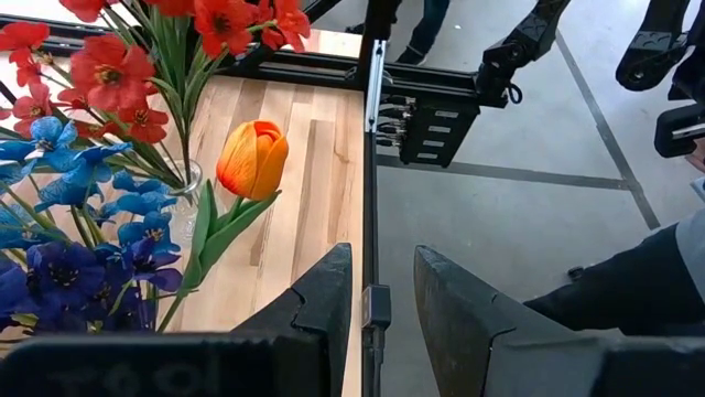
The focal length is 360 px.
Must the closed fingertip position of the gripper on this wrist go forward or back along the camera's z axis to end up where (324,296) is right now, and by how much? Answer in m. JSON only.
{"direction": "back", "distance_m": 0.038}

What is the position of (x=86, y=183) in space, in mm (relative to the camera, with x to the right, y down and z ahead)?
(-147, -10, 193)

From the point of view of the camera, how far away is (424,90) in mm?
707

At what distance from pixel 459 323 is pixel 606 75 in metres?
3.271

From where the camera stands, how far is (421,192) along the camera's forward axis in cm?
175.7

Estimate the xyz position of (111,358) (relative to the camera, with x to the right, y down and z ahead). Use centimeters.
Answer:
(-2.4, 1.6, 3.5)

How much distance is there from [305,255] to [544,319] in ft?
1.461

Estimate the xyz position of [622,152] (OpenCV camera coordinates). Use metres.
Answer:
(1.629, -0.296, 2.145)

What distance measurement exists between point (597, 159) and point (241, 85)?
7.123 feet

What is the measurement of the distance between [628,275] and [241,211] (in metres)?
0.929

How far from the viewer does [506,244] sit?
5.434 ft

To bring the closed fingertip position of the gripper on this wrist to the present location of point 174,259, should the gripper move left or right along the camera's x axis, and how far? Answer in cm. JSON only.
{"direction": "left", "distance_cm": 10.6}

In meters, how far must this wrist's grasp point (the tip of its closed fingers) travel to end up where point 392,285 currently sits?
1.394

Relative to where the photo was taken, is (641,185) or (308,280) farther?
(641,185)

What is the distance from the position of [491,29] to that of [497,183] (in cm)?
144.6

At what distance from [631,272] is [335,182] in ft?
2.387

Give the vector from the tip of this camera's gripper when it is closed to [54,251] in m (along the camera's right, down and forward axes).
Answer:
(-0.154, 0.005, 0.059)

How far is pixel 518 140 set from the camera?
2.074 meters

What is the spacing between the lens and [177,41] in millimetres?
297

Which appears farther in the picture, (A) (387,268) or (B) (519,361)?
(A) (387,268)

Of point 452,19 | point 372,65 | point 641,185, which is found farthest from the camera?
point 452,19

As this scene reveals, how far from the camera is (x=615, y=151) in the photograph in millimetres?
2143

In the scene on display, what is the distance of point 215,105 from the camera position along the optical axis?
2.052ft

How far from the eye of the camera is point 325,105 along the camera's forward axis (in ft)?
2.171

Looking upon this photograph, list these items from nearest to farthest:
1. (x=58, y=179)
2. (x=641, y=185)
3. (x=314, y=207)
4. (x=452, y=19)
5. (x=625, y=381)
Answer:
1. (x=625, y=381)
2. (x=58, y=179)
3. (x=314, y=207)
4. (x=641, y=185)
5. (x=452, y=19)

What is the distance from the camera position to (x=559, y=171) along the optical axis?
1979 mm

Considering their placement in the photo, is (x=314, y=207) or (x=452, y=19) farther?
(x=452, y=19)
